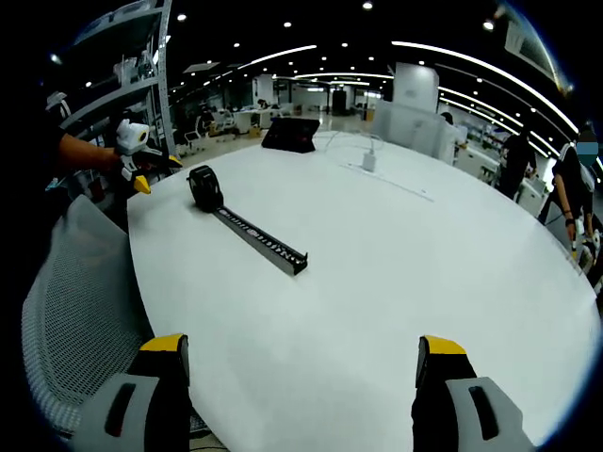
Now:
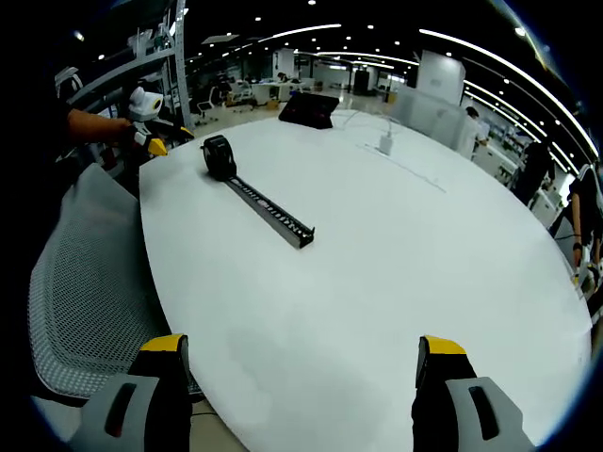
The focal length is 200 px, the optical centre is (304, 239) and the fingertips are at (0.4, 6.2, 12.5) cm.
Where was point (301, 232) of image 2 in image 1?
[293, 258]
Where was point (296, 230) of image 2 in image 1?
[288, 257]
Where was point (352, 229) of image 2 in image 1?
[345, 250]
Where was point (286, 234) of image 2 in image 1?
[279, 262]
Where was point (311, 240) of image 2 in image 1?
[305, 266]
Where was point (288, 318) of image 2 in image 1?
[287, 339]
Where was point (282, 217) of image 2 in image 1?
[273, 245]
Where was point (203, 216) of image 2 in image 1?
[193, 248]
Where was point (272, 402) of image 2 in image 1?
[273, 413]
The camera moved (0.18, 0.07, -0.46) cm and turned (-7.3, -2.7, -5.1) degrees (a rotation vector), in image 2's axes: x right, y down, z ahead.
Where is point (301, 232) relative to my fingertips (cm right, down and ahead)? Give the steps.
In image 1: (293, 258)
Lens distortion: small
With the camera's turn undone = (293, 258) rotated by (7.3, 2.7, 5.1) degrees = (302, 232)
Parallax in x = 302 - 301 = 1 px, too small to triangulate
Depth by eye ~ 26.0 cm
Right of the camera = (x - centre x) * depth / focal length = (301 - 304) * 26.0 / 200 = -0.4 cm
Down from the camera = (y - centre y) * depth / focal length = (232 - 239) * 26.0 / 200 = -0.9 cm
Offset = (right, down, depth) - fingertips = (-0.4, -0.9, 26.0) - (0.4, 6.2, 12.5) = (-0.8, -7.1, 13.5) cm
Would the fingertips close on that exact spot? no
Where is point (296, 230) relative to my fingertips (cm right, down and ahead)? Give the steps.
In image 1: (288, 257)
Lens distortion: small
With the camera's turn undone = (288, 257) rotated by (7.3, 2.7, 5.1) degrees = (297, 230)
Parallax in x = 297 - 296 = 1 px, too small to triangulate
Depth by eye ~ 26.3 cm
Right of the camera = (x - centre x) * depth / focal length = (296 - 304) * 26.3 / 200 = -1.1 cm
Down from the camera = (y - centre y) * depth / focal length = (230 - 239) * 26.3 / 200 = -1.2 cm
Offset = (right, down, depth) - fingertips = (-1.1, -1.2, 26.3) - (0.4, 6.2, 12.5) = (-1.5, -7.4, 13.8) cm
Would the fingertips close on that exact spot? no
